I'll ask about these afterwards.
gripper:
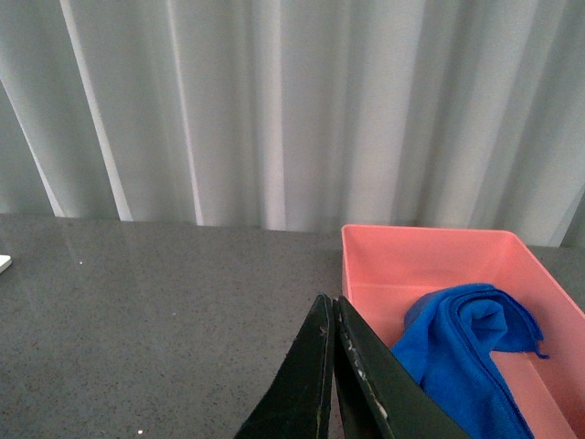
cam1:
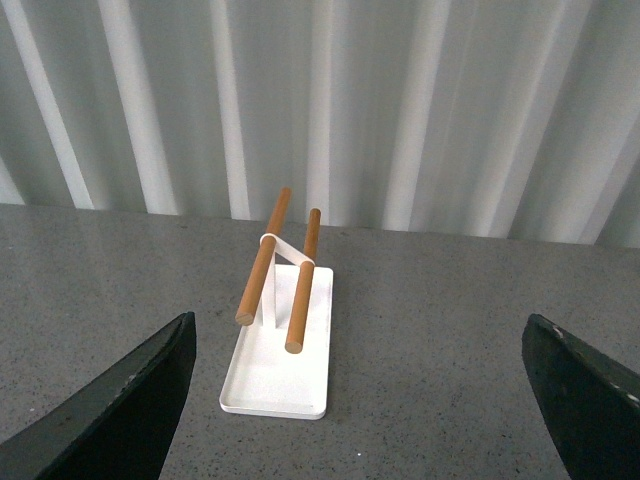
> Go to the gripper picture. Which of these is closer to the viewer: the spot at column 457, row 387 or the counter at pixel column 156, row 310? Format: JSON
{"result": "spot at column 457, row 387"}
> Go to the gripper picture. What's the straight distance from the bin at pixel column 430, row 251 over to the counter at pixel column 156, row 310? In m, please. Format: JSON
{"result_m": 0.403}
